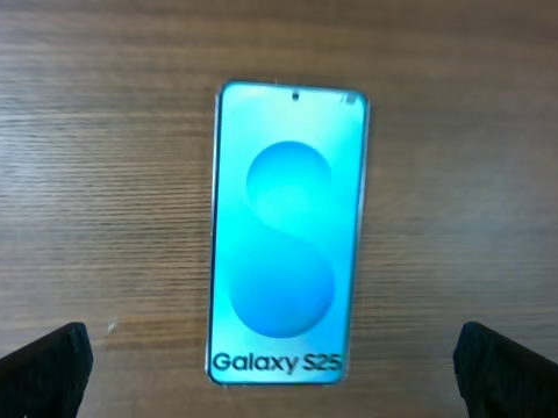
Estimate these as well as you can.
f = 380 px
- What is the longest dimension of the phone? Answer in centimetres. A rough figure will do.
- around 14 centimeters
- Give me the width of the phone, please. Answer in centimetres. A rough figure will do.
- around 7 centimeters
